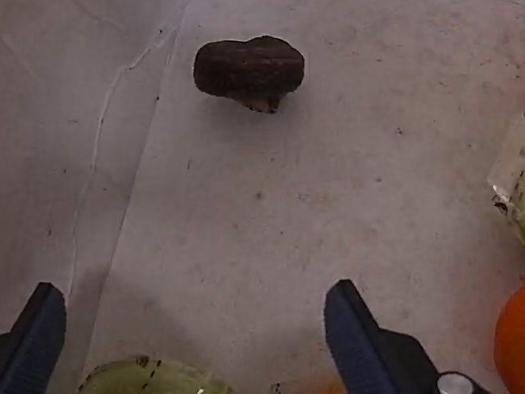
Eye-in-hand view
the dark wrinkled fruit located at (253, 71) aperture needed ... 1.0 inches
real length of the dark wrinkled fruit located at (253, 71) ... 1.6 inches
